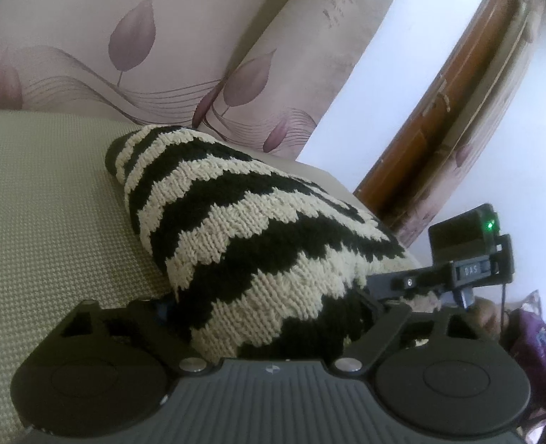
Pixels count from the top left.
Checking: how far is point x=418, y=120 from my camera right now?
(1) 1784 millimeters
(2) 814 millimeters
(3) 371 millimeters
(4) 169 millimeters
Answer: 2
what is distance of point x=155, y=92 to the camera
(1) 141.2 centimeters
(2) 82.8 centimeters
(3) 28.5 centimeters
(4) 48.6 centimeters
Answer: 3
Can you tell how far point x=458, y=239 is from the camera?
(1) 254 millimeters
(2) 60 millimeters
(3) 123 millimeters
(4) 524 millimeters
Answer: 1
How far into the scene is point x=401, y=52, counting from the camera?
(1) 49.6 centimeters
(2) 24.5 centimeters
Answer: 1
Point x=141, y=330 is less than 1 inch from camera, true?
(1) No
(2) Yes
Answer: 1
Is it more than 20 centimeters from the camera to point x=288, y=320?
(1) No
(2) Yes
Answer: 1
